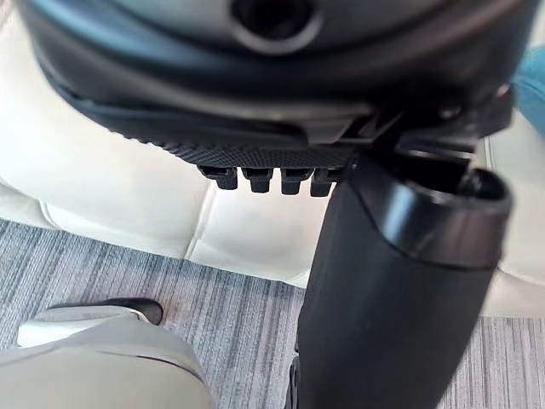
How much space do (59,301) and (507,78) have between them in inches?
26.22

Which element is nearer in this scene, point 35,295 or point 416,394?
point 416,394

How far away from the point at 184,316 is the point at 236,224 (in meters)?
0.399

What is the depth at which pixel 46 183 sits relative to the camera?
0.626 ft

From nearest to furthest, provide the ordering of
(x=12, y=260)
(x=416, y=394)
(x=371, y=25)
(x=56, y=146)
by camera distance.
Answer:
(x=371, y=25) < (x=416, y=394) < (x=56, y=146) < (x=12, y=260)

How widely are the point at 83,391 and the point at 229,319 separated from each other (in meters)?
0.482

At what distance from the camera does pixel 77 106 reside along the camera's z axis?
5.2 centimetres

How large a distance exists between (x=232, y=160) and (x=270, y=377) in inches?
24.39

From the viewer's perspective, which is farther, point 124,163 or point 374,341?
point 124,163

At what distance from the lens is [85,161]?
0.189 meters

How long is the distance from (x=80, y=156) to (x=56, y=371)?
0.147 metres

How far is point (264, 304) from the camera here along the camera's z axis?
1.958 feet

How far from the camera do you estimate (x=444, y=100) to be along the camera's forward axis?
4.5 cm

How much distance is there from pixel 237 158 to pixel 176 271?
54.3 cm

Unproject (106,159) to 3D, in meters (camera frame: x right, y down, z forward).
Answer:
(-0.133, -0.043, 0.192)

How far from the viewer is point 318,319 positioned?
0.066m

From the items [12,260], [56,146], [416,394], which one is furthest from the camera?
[12,260]

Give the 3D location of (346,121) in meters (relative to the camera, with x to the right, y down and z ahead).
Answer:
(0.012, -0.019, 0.049)

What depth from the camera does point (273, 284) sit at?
61.7cm

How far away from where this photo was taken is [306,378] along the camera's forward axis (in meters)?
0.074

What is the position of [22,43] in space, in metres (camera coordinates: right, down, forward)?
(-0.179, -0.119, 0.167)

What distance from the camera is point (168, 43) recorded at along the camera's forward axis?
0.038 m

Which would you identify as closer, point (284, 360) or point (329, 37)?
point (329, 37)
